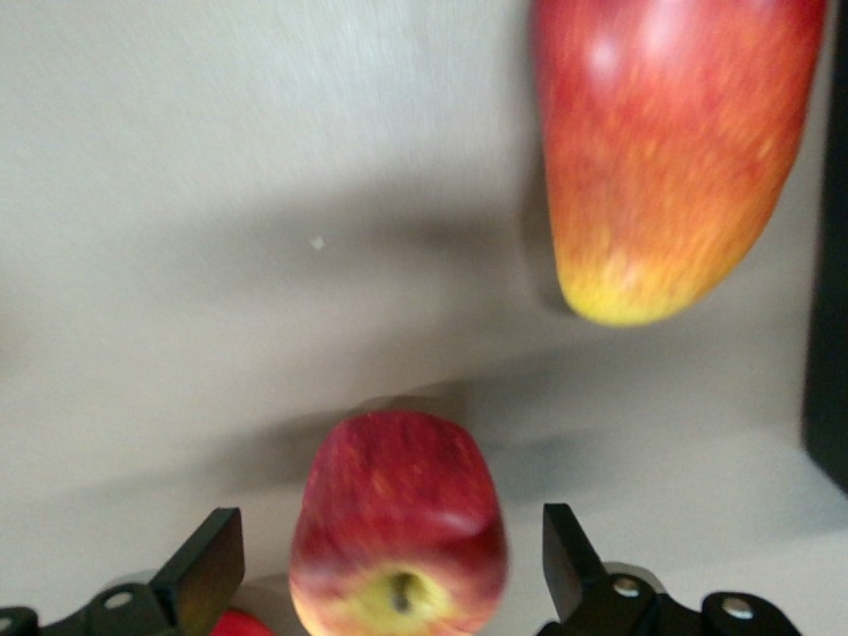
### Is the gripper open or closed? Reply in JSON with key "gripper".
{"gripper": "open"}

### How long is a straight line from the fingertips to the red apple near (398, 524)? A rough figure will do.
3 cm

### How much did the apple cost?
Can't tell from the photo.

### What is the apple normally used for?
It is normally eaten as food.

